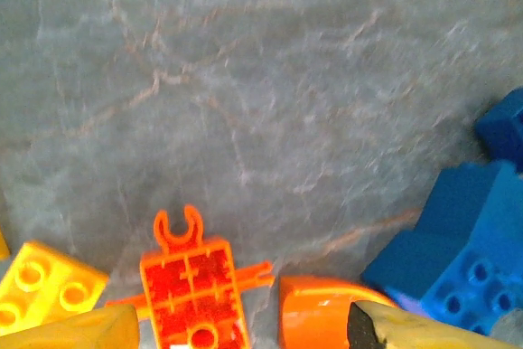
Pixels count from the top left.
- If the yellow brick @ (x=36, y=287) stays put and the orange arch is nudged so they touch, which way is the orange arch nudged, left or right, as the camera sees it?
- Left.
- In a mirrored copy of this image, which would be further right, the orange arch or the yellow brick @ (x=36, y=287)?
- The yellow brick.
